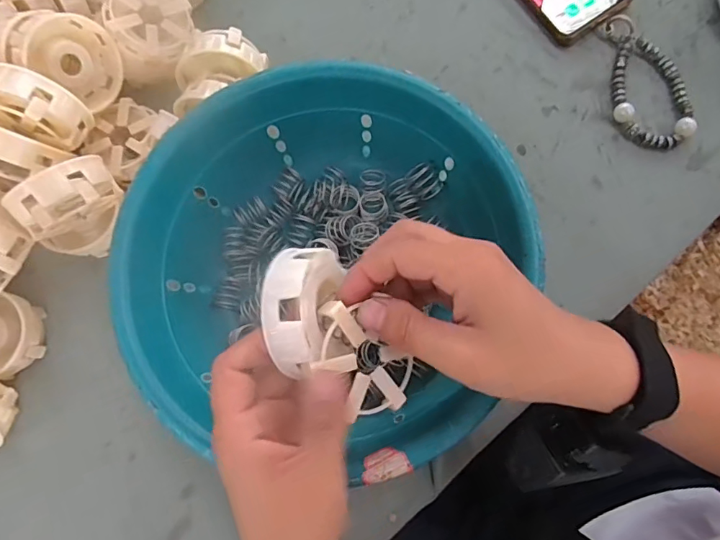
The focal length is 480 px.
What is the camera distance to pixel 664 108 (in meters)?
0.393

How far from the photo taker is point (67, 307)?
1.299 feet

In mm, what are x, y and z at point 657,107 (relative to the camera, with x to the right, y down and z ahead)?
(256, -140, 396)

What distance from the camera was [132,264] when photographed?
1.023 ft

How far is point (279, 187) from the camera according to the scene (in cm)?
37.5

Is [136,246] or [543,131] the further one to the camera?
[543,131]

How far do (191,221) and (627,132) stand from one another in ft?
1.170

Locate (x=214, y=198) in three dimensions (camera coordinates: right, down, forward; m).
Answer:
(-0.108, -0.054, 0.369)

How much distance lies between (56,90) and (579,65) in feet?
1.342

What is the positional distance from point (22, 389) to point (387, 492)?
28.6 centimetres

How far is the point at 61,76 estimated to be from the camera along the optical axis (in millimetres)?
356

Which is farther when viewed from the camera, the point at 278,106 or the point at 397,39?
the point at 397,39

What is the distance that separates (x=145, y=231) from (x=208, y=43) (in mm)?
153

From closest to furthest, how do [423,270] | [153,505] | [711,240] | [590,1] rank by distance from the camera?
[423,270] → [153,505] → [590,1] → [711,240]

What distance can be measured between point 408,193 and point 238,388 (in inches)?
8.16

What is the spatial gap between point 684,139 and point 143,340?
44.0cm

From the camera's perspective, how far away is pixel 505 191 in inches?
12.15

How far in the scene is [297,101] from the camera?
1.135 feet

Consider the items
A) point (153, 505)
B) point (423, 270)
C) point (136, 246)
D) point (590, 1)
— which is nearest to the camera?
point (423, 270)

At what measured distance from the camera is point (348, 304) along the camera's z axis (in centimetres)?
23.6

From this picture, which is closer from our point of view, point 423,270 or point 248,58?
point 423,270

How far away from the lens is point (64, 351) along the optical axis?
389 millimetres

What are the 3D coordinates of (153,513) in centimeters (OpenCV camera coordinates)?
(-15.0, 17.8, 36.1)
